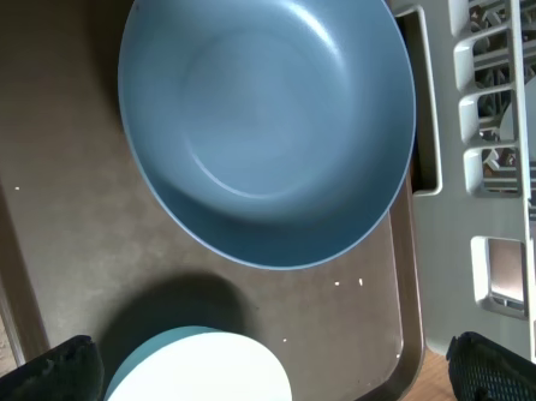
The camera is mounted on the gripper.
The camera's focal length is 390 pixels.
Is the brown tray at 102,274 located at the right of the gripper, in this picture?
No
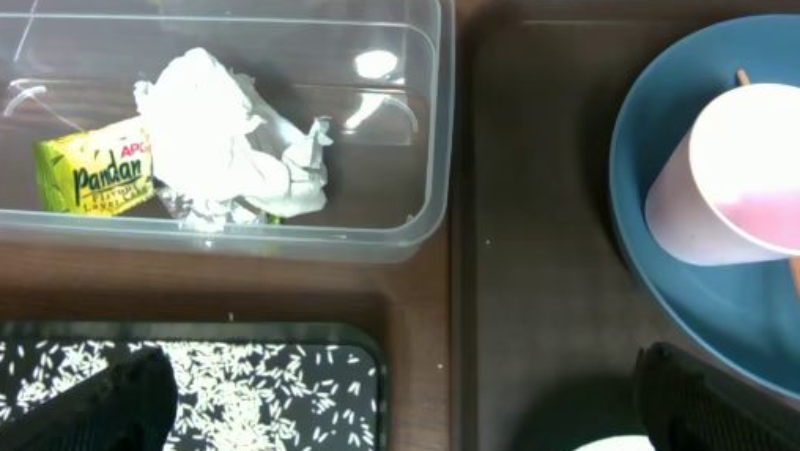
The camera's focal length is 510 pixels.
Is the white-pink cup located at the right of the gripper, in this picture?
Yes
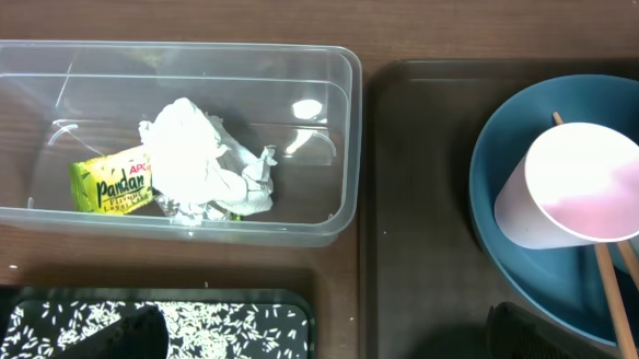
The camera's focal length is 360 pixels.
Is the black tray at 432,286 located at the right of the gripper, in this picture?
Yes
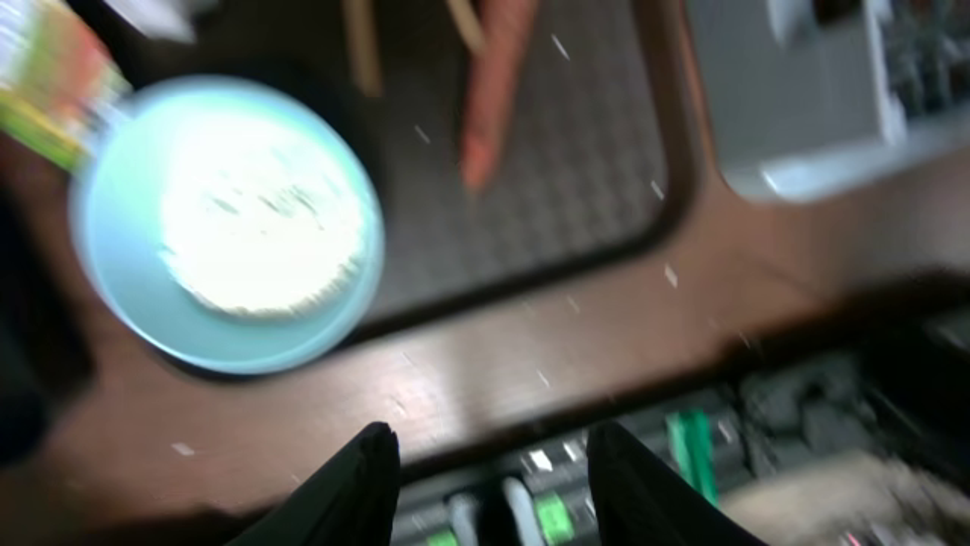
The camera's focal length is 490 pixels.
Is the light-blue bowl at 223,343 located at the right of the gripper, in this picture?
No
